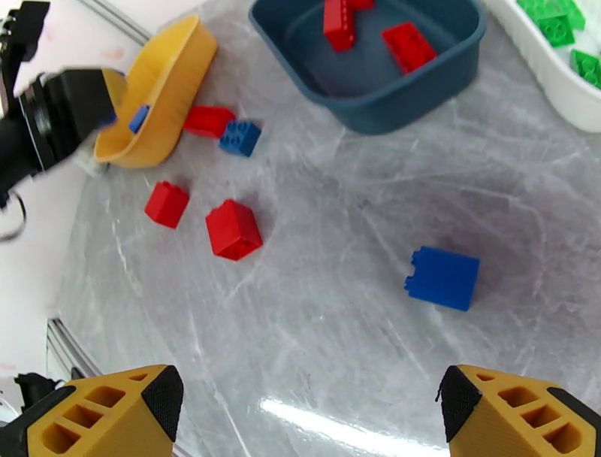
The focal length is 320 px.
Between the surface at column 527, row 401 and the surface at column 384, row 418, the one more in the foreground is the surface at column 527, row 401.
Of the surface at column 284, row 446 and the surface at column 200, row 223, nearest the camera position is the surface at column 284, row 446.
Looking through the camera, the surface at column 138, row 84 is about 42.9 cm away.
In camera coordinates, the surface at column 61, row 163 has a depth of 15.4 cm.
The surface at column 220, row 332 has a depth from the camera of 27.1 cm.
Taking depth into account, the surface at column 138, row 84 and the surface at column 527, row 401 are 58.2 cm apart.
